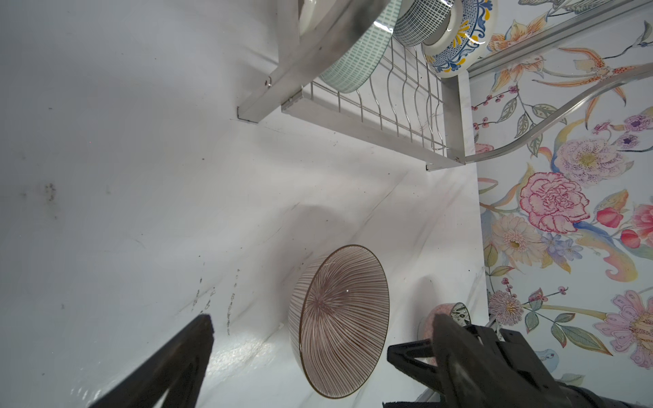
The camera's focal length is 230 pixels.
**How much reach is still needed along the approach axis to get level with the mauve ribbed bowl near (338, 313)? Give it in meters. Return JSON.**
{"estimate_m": 0.110}

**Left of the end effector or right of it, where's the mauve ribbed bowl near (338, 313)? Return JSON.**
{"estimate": "right"}

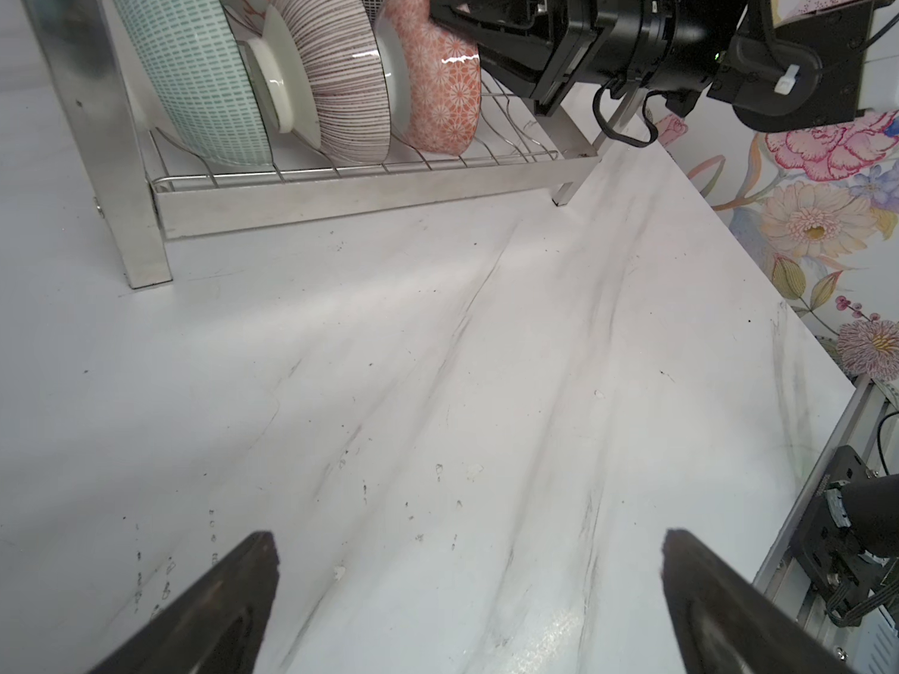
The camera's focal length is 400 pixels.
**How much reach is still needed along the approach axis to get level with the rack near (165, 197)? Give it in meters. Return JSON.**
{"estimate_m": 0.133}

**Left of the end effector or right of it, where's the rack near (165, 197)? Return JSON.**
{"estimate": "left"}

